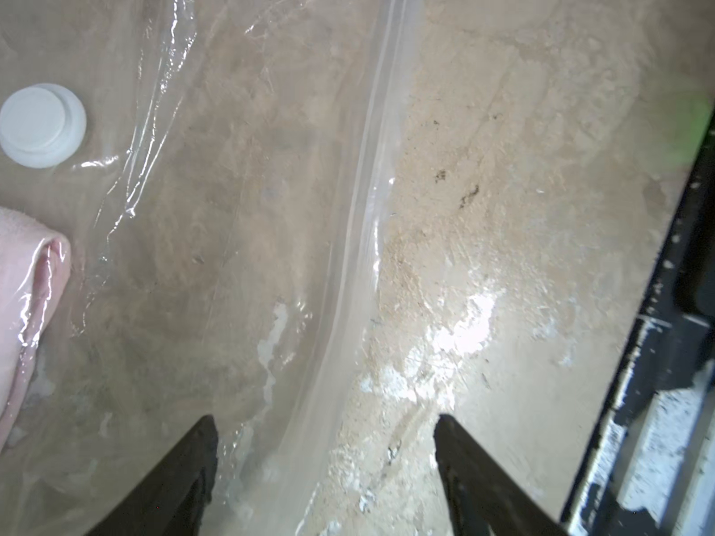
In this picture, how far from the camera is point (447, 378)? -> It's 18.3 centimetres away.
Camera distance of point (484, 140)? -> Its depth is about 19.6 centimetres.
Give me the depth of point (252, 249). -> Approximately 18.6 centimetres.
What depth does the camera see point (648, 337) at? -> 18.7 centimetres, roughly.
